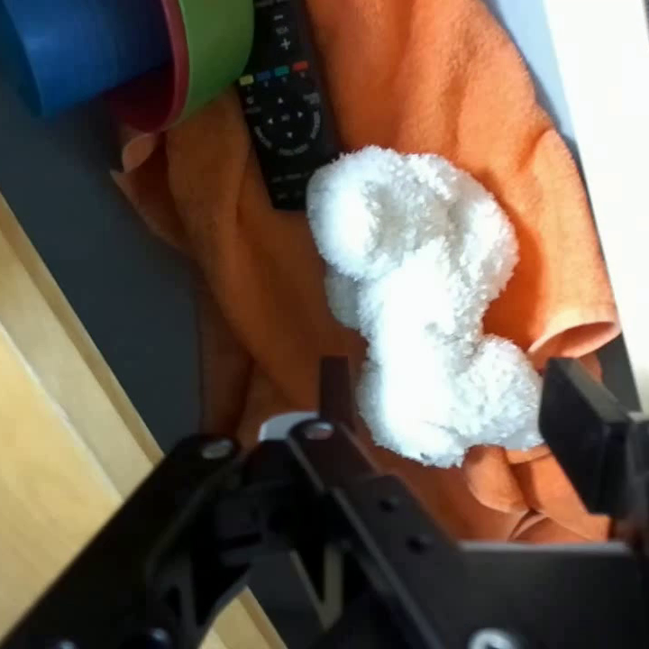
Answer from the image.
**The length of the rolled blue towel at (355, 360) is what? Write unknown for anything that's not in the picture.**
unknown

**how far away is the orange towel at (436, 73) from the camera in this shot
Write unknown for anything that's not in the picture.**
About 13.5 inches

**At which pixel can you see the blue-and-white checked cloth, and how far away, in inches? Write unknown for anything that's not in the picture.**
unknown

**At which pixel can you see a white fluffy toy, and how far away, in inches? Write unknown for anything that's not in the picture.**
(418, 298), 12.8 inches

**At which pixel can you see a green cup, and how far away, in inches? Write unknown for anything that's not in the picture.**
(215, 55), 12.1 inches

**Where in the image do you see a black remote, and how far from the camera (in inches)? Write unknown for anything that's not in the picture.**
(287, 117), 14.1 inches

